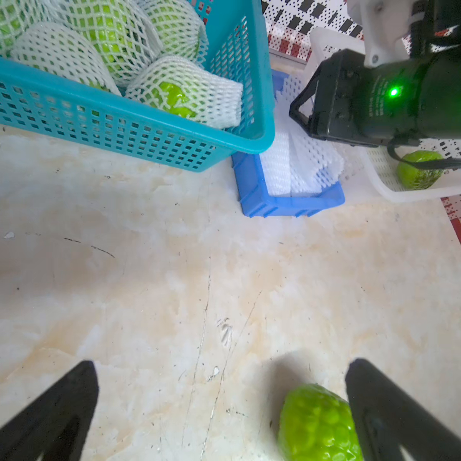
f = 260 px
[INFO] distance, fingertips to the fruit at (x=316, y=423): 0.187 m
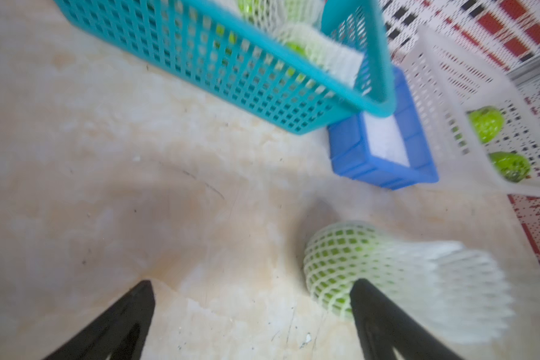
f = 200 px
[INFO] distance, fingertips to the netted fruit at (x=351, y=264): 0.104 m
